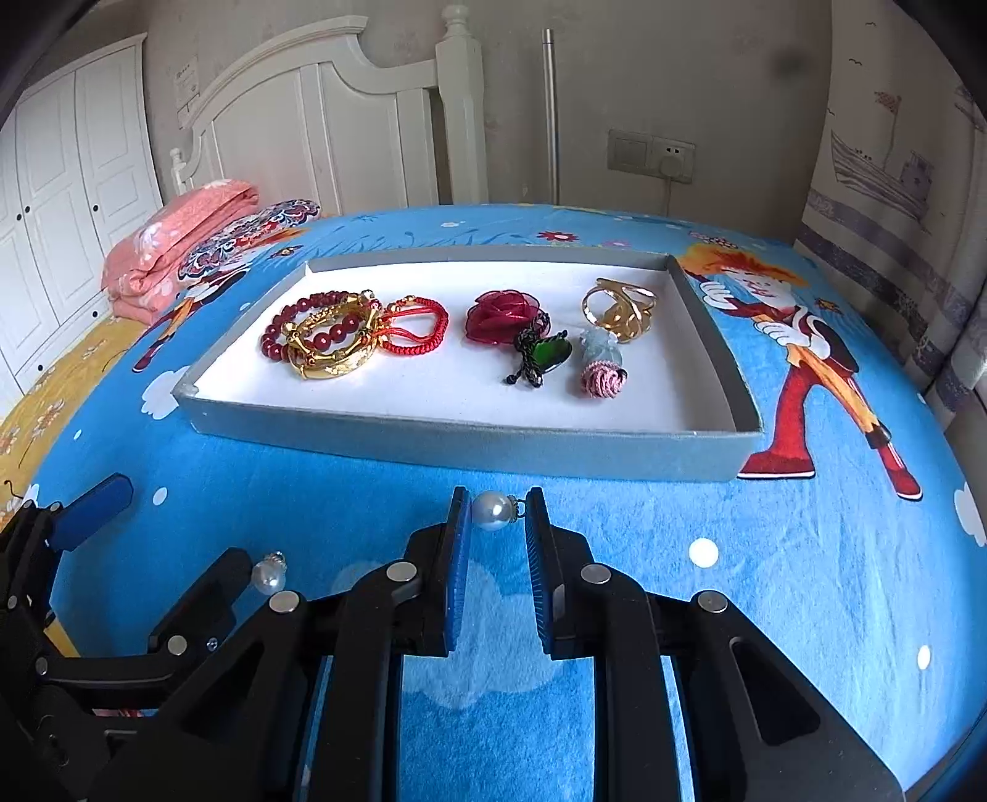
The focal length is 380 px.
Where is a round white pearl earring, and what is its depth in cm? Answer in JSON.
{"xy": [495, 511], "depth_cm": 12.2}
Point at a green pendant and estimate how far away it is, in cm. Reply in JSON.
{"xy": [549, 352], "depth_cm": 19.3}
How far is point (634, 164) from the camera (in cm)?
61.1
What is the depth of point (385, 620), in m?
0.06
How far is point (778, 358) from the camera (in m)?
0.20
